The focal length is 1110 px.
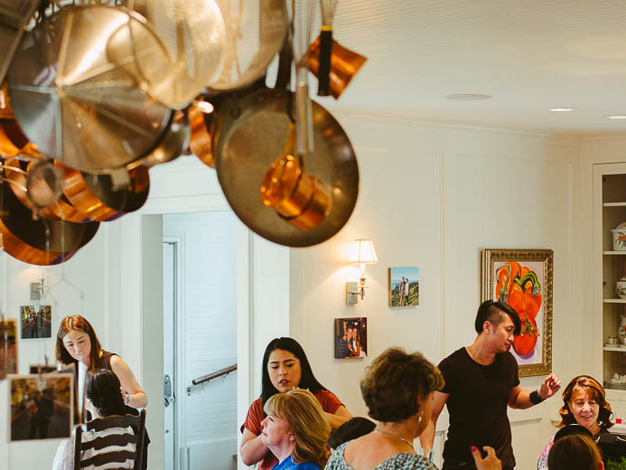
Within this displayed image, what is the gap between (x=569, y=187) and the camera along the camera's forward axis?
7720 millimetres

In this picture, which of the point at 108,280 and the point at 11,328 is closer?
the point at 11,328

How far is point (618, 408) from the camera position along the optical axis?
7509mm

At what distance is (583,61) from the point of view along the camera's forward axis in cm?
460

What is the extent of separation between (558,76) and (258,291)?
2292 mm

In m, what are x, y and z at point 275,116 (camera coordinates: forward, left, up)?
(1.91, 0.06, 0.20)

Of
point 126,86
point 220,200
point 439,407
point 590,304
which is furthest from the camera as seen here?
point 590,304

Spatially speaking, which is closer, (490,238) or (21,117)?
(21,117)

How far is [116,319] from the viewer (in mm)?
7301

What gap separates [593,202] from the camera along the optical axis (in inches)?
302

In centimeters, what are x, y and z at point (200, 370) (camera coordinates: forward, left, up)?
(835, 84, -101)

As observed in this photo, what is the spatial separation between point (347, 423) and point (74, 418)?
2.76 meters

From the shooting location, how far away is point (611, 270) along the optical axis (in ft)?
25.1

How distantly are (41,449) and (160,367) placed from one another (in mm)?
881

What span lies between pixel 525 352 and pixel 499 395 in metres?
2.08

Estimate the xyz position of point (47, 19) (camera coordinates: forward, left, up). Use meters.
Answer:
(1.70, 0.39, 0.32)

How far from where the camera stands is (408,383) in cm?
316

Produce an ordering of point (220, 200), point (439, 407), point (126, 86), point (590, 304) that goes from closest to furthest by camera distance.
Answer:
point (126, 86)
point (439, 407)
point (220, 200)
point (590, 304)

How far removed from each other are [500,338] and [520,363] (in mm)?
2166

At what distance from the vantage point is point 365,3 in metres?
3.62

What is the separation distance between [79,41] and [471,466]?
401 centimetres

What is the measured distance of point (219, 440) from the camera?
843 centimetres

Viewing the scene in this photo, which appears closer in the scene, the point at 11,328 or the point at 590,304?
the point at 11,328
